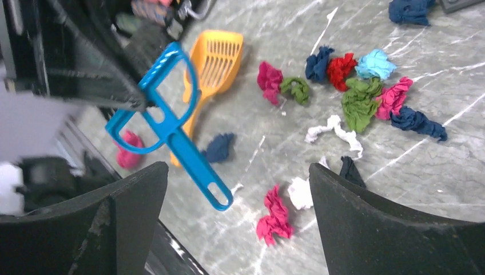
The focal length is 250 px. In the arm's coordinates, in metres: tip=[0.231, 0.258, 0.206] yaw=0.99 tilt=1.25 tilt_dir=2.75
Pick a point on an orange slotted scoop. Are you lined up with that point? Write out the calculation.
Orange slotted scoop: pixel (216, 51)
Spot straight below the gripper: (322, 194)
Error right in the picture ≈ -0.157 m
Error up in the picture ≈ 0.256 m
Picture right, in the arm's axes = (cos(yaw), sin(yaw)) = (cos(0.99), sin(0.99)) = (0.549, 0.836)
Picture up, in the arm's axes = (-sin(yaw), cos(yaw)) = (-0.836, 0.549)
Move = error right · picture right + error up · picture up = -0.157 · (0.549, 0.836) + 0.256 · (-0.836, 0.549) = (-0.300, 0.009) m
New position = tip + move = (0.231, 0.258) + (-0.300, 0.009) = (-0.069, 0.267) m
Length of the move = √((-0.300)² + 0.009²) = 0.300 m
Lined up (within 0.02 m)? 0.300 ≥ 0.02, so no
